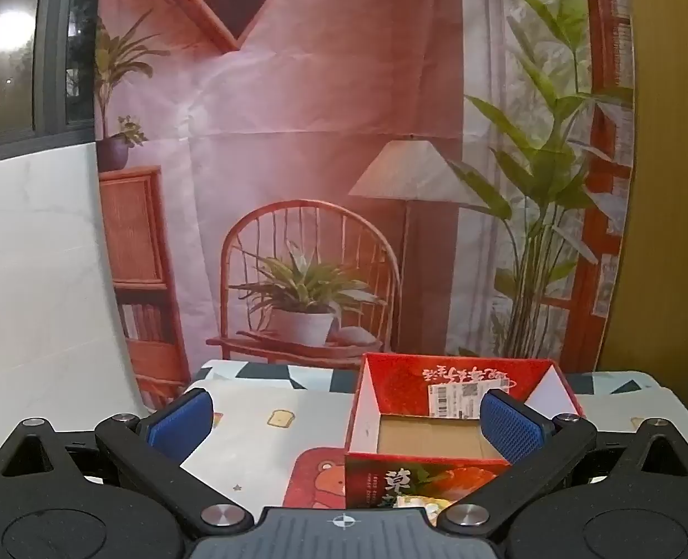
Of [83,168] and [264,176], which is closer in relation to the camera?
[264,176]

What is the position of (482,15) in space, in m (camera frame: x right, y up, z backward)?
(0.271, 0.523, -0.666)

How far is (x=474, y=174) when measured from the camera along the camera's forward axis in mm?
784

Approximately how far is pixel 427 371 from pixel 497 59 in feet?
1.989

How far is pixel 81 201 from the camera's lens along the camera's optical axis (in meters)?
1.006

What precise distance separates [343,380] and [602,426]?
502 mm

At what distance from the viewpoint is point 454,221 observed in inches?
32.39

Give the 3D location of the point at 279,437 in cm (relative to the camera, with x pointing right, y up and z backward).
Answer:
(-10.4, -25.2, -62.7)

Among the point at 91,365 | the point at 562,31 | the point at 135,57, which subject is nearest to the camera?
the point at 562,31

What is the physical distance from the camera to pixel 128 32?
2.477ft

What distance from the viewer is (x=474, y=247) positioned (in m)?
0.836

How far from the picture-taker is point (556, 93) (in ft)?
2.281

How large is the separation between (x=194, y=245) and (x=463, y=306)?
2.047ft

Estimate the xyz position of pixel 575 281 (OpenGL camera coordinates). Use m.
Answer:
(0.511, -0.001, -0.819)

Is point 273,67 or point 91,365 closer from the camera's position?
point 273,67

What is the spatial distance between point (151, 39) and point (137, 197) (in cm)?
38.0

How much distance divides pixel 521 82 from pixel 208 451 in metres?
0.872

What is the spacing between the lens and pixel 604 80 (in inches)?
26.08

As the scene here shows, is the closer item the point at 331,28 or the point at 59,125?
the point at 331,28

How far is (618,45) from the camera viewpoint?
62.8 cm

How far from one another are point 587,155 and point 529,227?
0.206m

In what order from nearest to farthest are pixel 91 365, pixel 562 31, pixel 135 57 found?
pixel 562 31
pixel 135 57
pixel 91 365

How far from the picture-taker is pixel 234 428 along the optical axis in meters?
0.642
